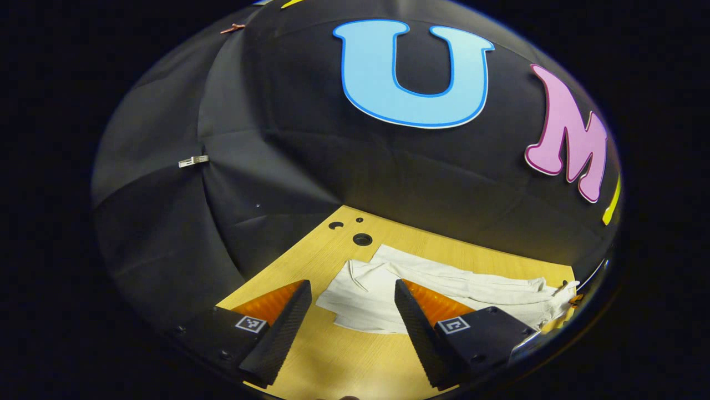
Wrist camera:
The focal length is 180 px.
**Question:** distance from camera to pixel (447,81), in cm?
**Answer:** 21.7 centimetres from the camera.

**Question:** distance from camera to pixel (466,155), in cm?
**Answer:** 30.1 centimetres from the camera.

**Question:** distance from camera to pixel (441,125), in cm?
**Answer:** 28.2 centimetres from the camera.

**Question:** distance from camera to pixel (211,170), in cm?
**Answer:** 46.8 centimetres from the camera.

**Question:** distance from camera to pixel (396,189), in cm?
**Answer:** 45.2 centimetres from the camera.

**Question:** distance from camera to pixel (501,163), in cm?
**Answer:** 26.7 centimetres from the camera.

